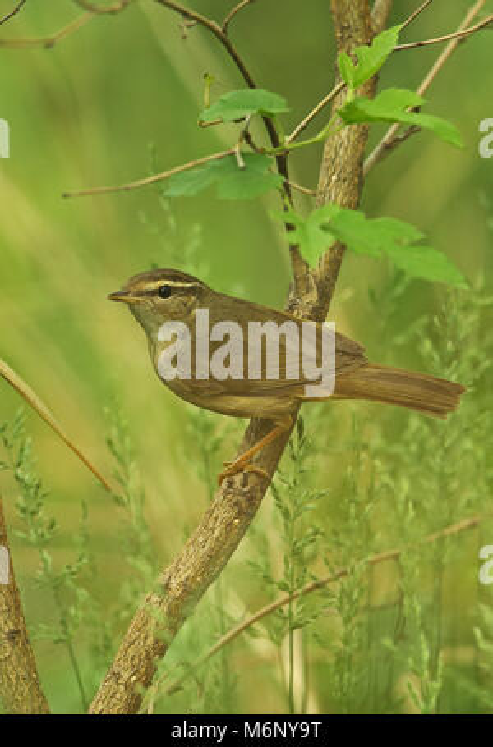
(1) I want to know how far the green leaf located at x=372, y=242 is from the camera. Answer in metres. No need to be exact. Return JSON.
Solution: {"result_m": 0.47}
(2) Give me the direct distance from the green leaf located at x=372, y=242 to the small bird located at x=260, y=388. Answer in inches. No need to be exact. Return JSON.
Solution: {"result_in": 6}
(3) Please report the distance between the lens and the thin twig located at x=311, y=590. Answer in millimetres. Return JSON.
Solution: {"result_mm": 598}
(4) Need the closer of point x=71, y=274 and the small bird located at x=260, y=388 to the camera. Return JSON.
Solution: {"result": "small bird located at x=260, y=388"}
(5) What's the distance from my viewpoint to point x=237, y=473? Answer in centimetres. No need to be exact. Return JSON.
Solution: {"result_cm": 58}
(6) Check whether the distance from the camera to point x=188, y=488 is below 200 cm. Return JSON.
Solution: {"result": true}
